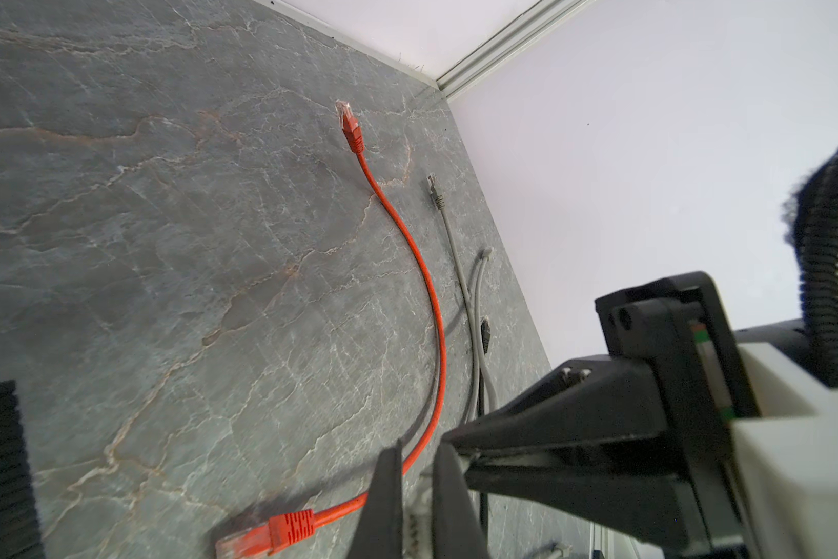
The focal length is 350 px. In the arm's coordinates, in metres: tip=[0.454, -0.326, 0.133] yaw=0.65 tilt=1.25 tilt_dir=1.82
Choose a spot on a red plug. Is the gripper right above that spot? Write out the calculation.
Red plug: at (240, 548)
Going straight down, the gripper lands at: (207, 493)
Offset right in the image ≈ 0.017 m
Offset up in the image ≈ -0.019 m
Image right, in the arm's axes = (cos(yaw), sin(yaw)) = (cos(0.65), sin(0.65)) = (0.796, 0.605)
Image up, in the arm's axes = (-sin(yaw), cos(yaw)) = (-0.605, 0.796)
Move = offset right × image right + offset up × image up = 0.017 × (0.796, 0.605) + (-0.019) × (-0.605, 0.796) = (0.025, -0.005) m
New position = tip + move = (0.454, -0.326) + (0.025, -0.005) = (0.479, -0.331) m
Length of the move = √(0.025² + (-0.005)²) = 0.025 m
Lined up (within 0.02 m)? 0.025 ≥ 0.02, so no
